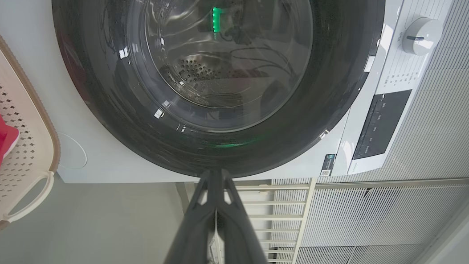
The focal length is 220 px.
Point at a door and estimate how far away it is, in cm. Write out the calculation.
Position in the image: (331, 95)
Edge pixels: (73, 81), (364, 81)
Apparent size = 364 - 73 = 291 px
Real size: about 47.7 cm
Distance = focal length * real size / apparent size = 220 * 47.7 / 291 = 36.1 cm
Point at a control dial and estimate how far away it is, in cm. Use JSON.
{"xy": [417, 35], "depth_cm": 33.5}
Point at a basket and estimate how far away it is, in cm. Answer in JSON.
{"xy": [41, 135], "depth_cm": 40.4}
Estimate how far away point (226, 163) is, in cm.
45.0
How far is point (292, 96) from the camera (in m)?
0.391
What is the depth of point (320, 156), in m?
0.490
